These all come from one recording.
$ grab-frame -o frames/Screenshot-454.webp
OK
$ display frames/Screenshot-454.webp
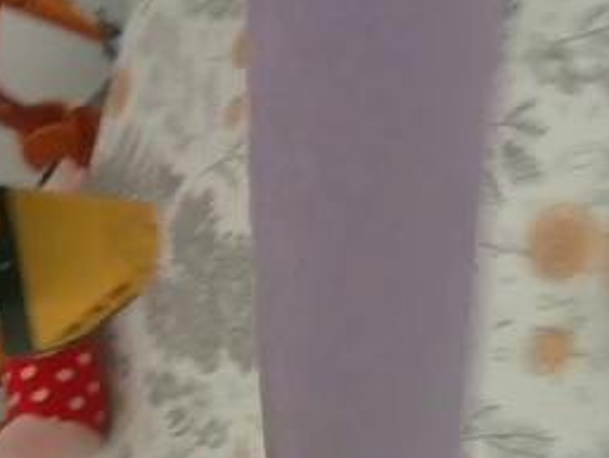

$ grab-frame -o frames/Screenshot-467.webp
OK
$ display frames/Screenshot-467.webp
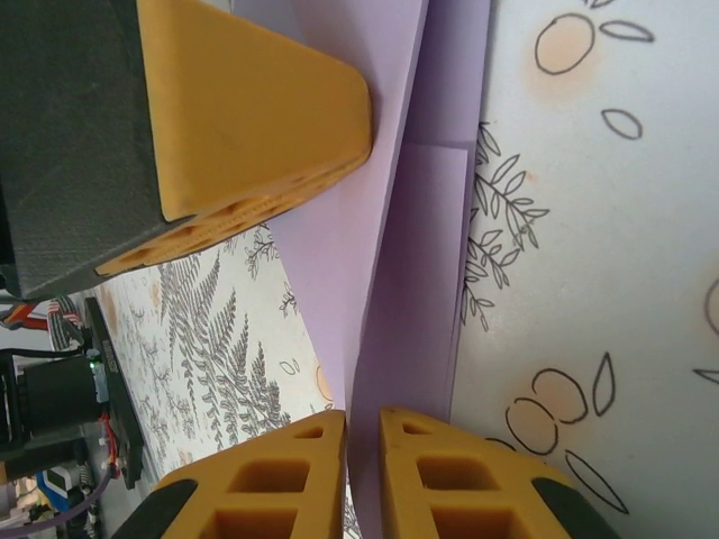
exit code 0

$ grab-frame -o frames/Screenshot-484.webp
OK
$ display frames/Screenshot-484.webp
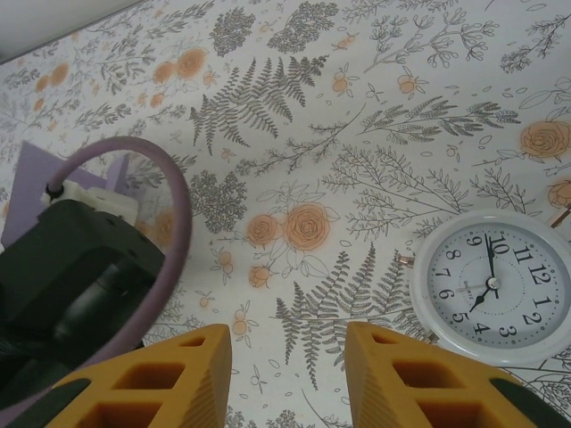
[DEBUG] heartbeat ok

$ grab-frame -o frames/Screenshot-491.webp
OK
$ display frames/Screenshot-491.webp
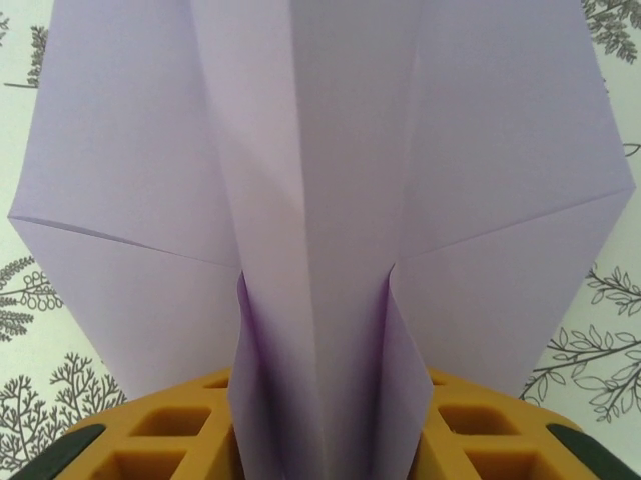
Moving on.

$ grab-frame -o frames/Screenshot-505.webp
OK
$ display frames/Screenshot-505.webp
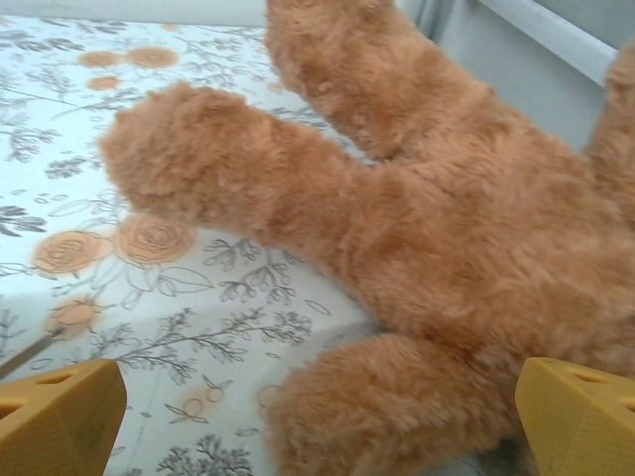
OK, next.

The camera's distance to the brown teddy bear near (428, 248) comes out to 143 millimetres.
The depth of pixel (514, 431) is 133 millimetres.
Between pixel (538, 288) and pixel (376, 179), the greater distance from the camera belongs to pixel (376, 179).
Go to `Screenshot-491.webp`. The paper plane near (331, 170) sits 79 millimetres from the camera.
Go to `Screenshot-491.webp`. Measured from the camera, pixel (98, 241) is 95 millimetres away.
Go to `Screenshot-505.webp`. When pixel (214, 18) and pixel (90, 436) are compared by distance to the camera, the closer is pixel (90, 436).
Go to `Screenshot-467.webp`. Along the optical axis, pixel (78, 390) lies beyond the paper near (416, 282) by 294 millimetres.
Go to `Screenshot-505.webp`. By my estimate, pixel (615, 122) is 143 millimetres from the camera.
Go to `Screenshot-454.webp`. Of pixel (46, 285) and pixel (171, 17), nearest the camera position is pixel (46, 285).
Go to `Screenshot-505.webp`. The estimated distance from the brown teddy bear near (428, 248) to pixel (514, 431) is 69 millimetres.
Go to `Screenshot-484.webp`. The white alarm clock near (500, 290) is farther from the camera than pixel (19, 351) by 37 millimetres.
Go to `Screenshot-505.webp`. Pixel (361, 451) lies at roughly 122 millimetres from the camera.
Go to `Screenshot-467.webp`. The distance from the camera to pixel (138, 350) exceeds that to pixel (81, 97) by 249 millimetres.
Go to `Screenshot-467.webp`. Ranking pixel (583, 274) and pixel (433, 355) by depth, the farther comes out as pixel (433, 355).
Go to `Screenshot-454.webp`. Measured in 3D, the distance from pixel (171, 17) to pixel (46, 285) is 353 millimetres.
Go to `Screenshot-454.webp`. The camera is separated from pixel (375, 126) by 154 millimetres.
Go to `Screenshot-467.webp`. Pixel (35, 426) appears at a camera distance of 362 millimetres.
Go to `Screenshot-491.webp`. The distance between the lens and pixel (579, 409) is 93 millimetres.
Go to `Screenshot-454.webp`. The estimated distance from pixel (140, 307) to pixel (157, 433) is 84 millimetres.
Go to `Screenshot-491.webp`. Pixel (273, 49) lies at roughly 77 millimetres from the camera.
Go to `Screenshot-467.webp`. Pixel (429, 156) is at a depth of 81 millimetres.
